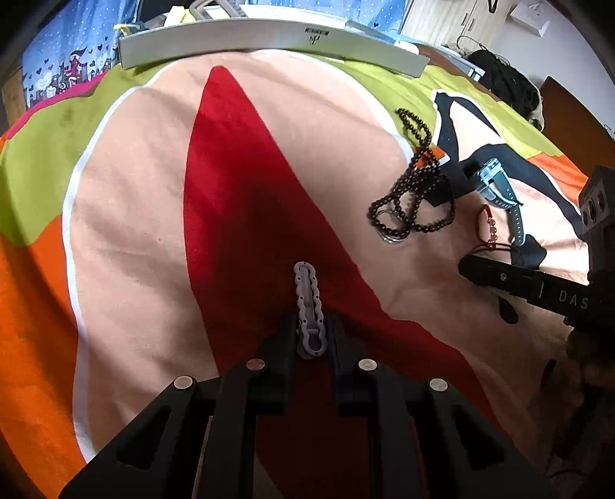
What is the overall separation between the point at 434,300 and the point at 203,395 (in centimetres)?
14.7

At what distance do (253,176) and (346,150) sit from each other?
77 millimetres

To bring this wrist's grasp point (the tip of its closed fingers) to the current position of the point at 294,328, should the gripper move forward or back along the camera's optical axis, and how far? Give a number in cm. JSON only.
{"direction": "back", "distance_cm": 2.5}

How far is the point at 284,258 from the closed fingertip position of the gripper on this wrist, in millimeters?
38

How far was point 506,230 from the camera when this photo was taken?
0.21 metres

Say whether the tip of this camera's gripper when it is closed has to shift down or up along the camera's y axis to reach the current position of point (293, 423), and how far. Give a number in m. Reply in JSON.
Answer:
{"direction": "down", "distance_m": 0.038}

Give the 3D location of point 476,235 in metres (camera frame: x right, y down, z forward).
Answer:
(0.171, -0.024, 0.196)

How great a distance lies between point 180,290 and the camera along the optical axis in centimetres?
10.8

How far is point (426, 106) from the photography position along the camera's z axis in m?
0.20

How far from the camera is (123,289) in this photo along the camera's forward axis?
9.4 centimetres

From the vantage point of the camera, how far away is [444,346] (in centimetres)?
11.4

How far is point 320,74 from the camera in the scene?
16.0 centimetres

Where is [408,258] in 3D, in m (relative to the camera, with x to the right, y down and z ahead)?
(0.074, 0.000, 0.167)

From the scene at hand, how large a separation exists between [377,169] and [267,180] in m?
0.09

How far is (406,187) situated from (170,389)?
21.2 cm

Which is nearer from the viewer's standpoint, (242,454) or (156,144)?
(242,454)

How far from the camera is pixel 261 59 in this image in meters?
0.15

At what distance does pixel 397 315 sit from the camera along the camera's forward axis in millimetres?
138

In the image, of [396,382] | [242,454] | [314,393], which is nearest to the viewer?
[242,454]

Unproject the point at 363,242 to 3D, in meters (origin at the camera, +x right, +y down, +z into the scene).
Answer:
(0.038, -0.012, 0.164)

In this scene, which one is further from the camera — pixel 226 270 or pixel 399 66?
pixel 399 66

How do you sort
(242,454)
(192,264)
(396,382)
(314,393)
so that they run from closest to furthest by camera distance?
(242,454)
(396,382)
(314,393)
(192,264)

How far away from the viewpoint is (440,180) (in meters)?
0.19

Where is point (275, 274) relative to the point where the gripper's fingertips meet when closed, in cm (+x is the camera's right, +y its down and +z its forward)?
(-1.9, -2.6, 0.2)

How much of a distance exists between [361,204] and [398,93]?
14.7 cm

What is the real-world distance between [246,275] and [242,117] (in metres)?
0.11

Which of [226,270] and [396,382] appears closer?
[396,382]
